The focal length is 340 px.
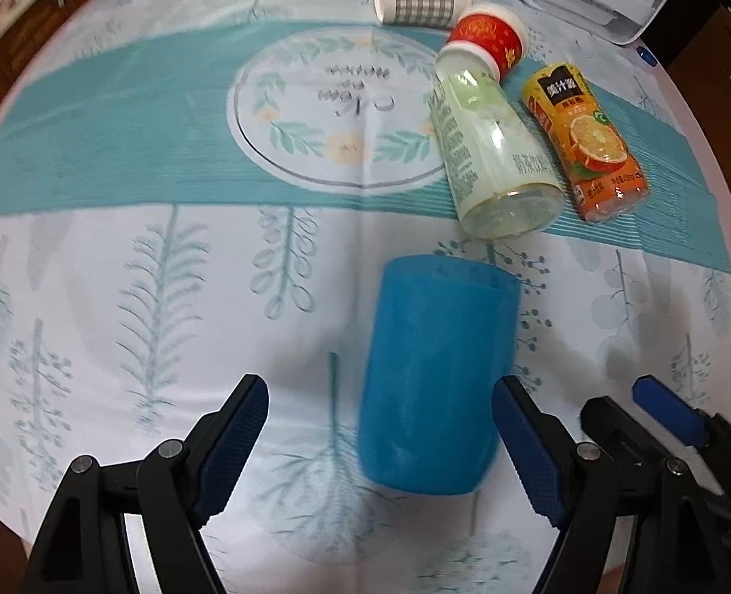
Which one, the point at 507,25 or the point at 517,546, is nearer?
the point at 517,546

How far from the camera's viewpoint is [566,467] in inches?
2.53

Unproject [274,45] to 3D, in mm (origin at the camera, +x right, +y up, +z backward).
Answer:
(-86, 229, -244)

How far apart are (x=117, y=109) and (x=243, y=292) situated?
230 mm

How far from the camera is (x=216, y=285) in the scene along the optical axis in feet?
0.618

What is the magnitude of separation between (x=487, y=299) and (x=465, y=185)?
0.236 feet

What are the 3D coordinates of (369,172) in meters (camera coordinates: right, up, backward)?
(0.002, 0.083, -0.217)

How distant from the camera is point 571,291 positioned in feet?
0.693

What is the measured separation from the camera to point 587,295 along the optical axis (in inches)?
8.35

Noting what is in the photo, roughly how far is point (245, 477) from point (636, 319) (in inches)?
11.81

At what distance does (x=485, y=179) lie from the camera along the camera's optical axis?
6.38 inches

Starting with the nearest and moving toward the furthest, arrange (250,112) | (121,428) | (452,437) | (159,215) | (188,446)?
(188,446)
(452,437)
(121,428)
(159,215)
(250,112)

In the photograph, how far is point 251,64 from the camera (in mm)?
236

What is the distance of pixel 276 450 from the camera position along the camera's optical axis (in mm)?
169

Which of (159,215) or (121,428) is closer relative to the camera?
(121,428)

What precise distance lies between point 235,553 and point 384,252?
20.6cm

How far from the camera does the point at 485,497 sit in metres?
0.172

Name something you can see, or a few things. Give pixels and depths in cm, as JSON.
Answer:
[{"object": "orange juice bottle", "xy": [587, 135], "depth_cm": 18.9}, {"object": "red cup", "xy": [489, 39], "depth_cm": 19.7}, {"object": "blue plastic cup", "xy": [436, 375], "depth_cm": 13.1}, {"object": "pale green bottle", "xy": [489, 152], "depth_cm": 16.3}]
